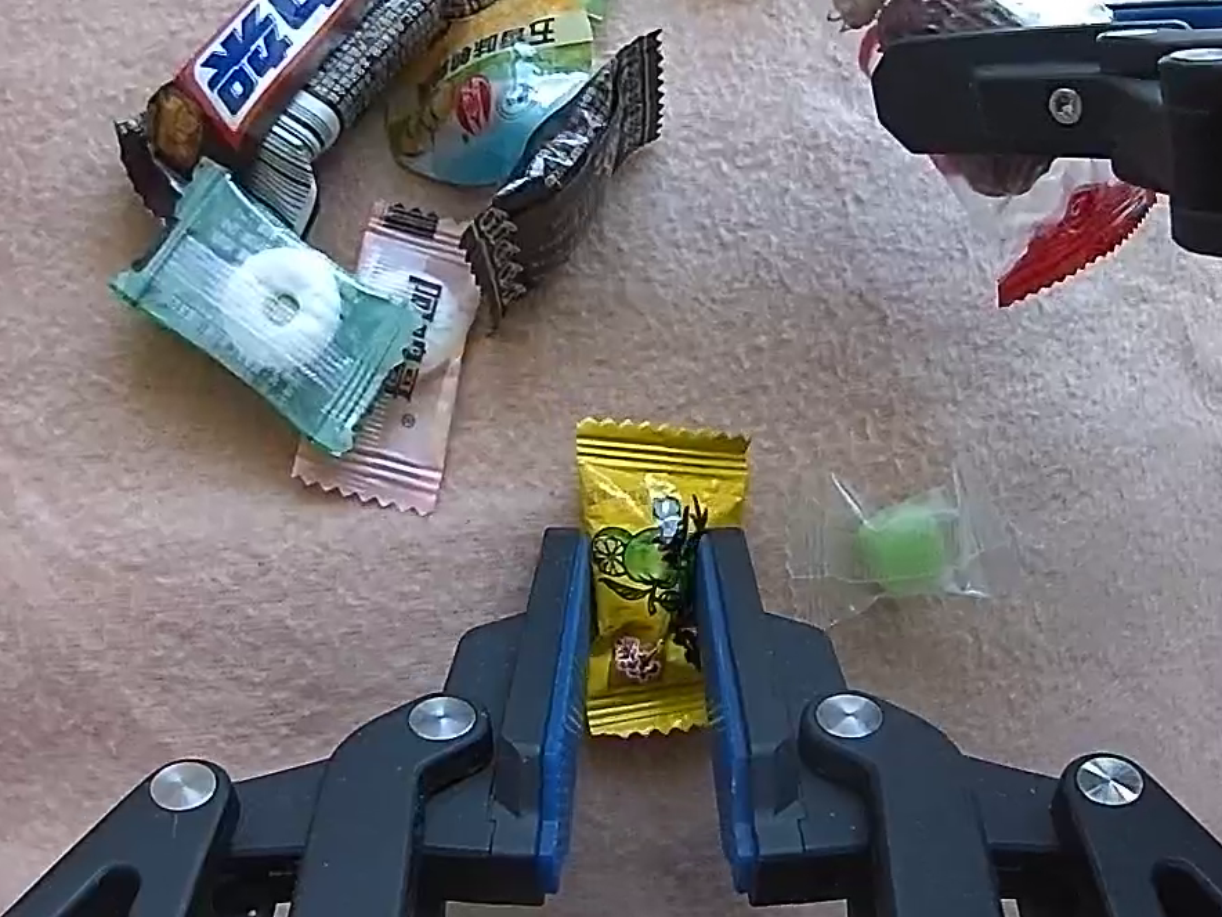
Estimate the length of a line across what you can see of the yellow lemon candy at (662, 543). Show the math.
Actual span ≈ 4.6 cm
Edges: (662, 423), (662, 735)
Apparent span = 735 - 423 = 312 px
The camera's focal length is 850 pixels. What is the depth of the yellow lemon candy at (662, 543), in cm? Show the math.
Distance from the camera = focal length * actual span / apparent span = 850 * 4.6 / 312 = 12.5 cm
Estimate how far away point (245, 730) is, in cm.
10.3
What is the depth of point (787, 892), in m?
0.067
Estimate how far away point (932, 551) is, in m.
0.138
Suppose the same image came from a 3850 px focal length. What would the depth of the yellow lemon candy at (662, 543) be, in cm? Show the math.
Distance from the camera = focal length * actual span / apparent span = 3850 * 4.6 / 312 = 56.8 cm
